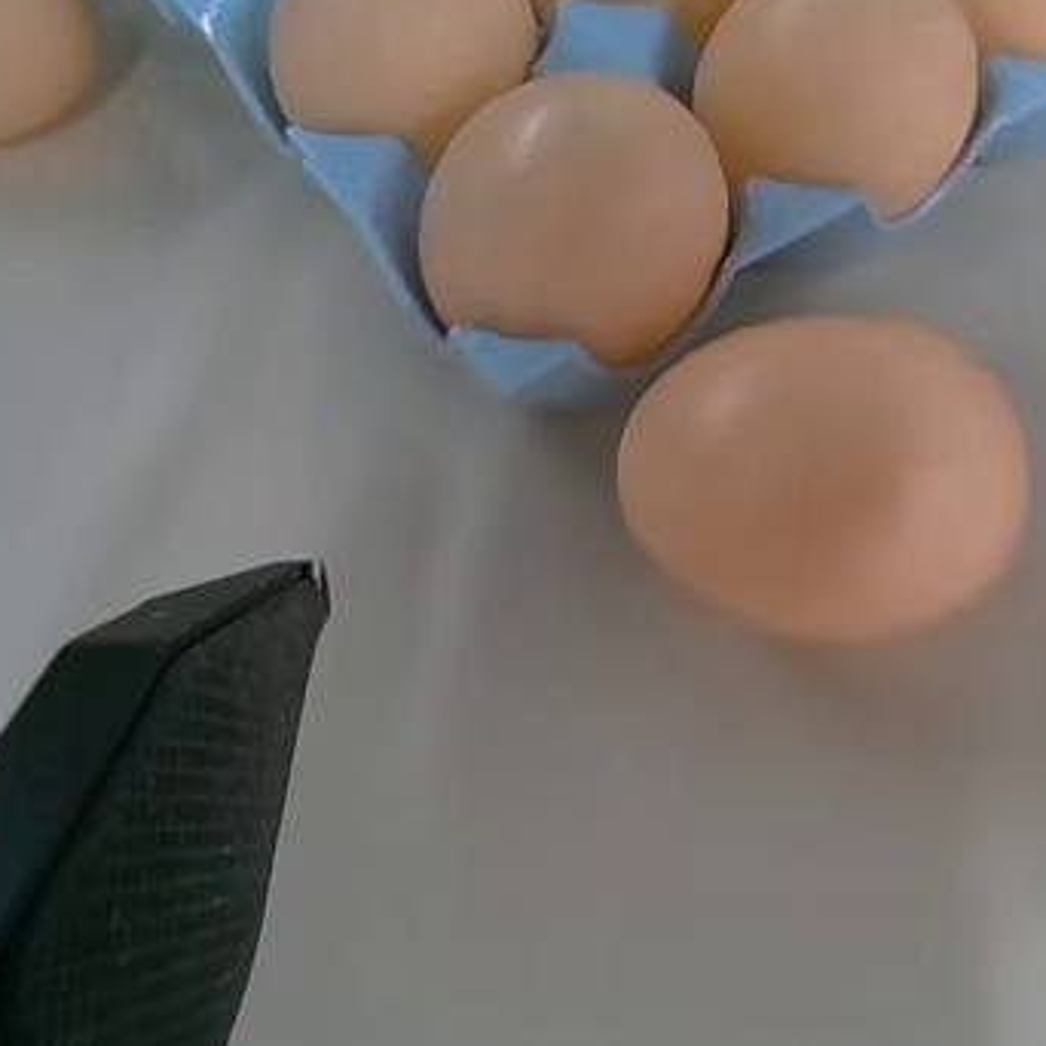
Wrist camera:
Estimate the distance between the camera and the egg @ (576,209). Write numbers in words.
Sixteen centimetres.
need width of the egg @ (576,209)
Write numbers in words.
Four centimetres.
